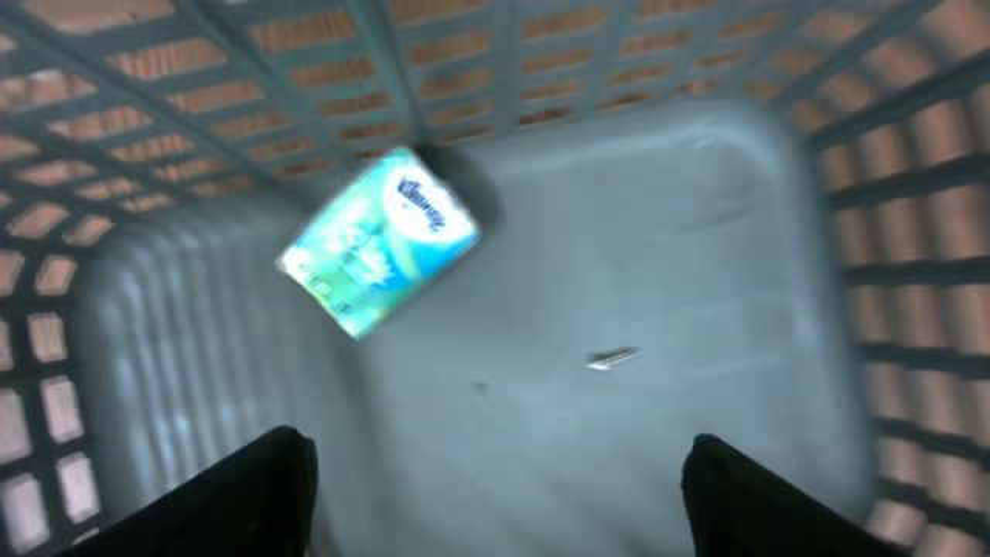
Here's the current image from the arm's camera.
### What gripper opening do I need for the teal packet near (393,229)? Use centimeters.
about 5.2 centimeters

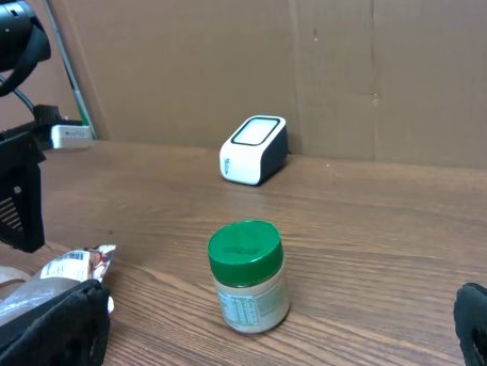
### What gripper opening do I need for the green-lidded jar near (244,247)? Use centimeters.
about 6.1 centimeters

